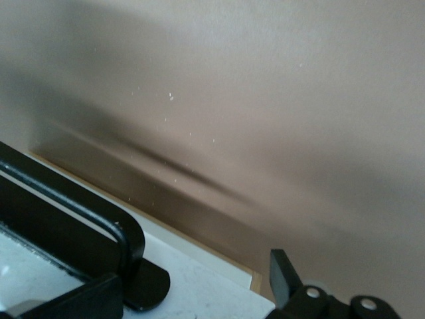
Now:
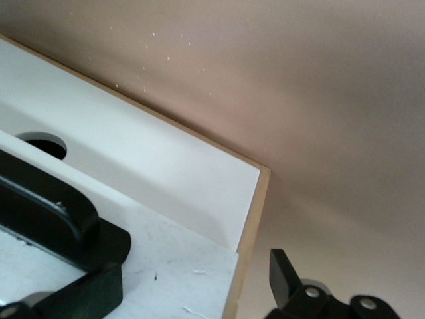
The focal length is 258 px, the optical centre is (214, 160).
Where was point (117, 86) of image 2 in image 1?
[129, 198]
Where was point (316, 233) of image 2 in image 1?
out of view
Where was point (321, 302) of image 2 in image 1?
on the gripper
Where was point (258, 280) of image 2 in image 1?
out of view
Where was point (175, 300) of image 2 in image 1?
out of view
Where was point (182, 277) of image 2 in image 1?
out of view
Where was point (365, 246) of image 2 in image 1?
out of view
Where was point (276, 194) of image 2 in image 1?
hidden
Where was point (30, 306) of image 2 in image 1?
on the gripper
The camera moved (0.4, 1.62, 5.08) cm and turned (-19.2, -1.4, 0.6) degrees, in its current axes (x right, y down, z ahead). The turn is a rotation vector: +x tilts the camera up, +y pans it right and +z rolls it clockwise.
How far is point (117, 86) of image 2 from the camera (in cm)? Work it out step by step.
Match in image 1: (129, 198)
Lens distortion: small
Without the rotation = (129, 198) rotated by (19.2, 1.4, -0.6) degrees = (135, 112)
Parallax in y = 112 - 86 = 26 px
Pixels from centre = 112 - 160 = -48 px
Depth = (focal length * move down - pixels from centre * move ahead) / parallax = (258 * 1.62 - (-48) * 5.08) / 26 = (417.96 - (-243.84)) / 26 = 661.8 / 26 = 25.5 cm
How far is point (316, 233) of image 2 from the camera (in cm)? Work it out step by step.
Match in image 1: out of view, so can't triangulate
Estimated depth ~ 29.4 cm
